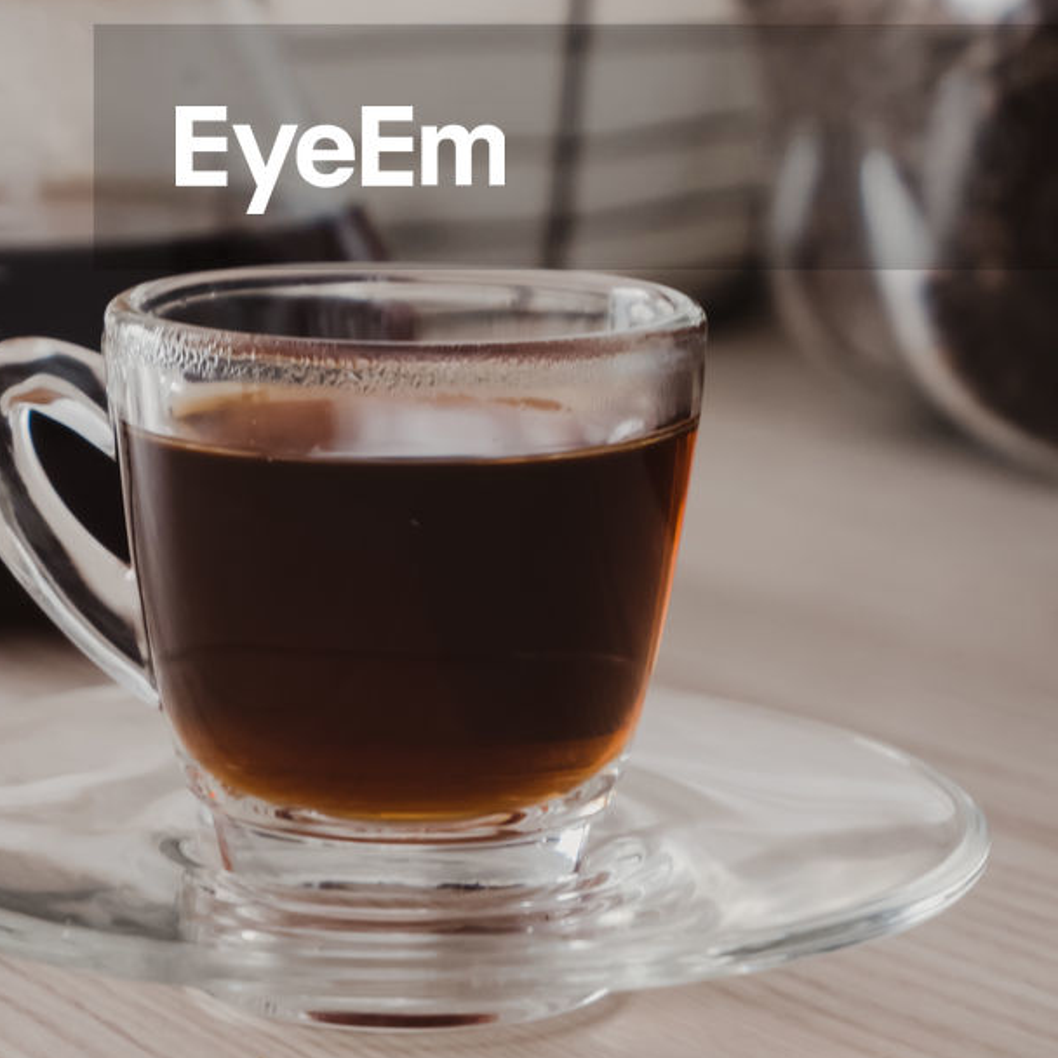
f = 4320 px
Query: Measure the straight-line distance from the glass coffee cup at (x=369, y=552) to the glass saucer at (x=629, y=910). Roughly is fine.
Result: 2 in
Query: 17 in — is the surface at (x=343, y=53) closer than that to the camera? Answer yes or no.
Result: no
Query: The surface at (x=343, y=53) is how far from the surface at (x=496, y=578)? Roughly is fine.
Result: 13 in
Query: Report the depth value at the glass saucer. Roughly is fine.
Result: 20 in
